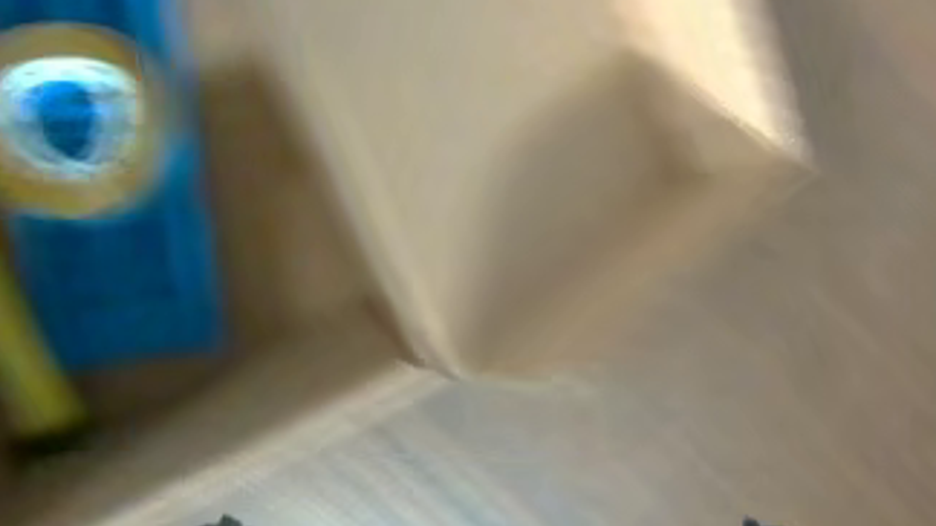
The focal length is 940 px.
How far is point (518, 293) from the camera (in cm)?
27.2
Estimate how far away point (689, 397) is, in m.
0.386
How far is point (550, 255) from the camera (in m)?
0.283
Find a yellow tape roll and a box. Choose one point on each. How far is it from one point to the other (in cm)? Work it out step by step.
Yellow tape roll: at (53, 119), depth ~ 27.2 cm
Box: at (501, 125), depth ~ 27.7 cm
Gap across the image ~ 13.1 cm
Depth gap = 27.7 - 27.2 = 0.5 cm
Straight-line distance = sqrt(gap across the image**2 + depth gap**2) = sqrt(13.1**2 + 0.5**2) = 13.1 cm
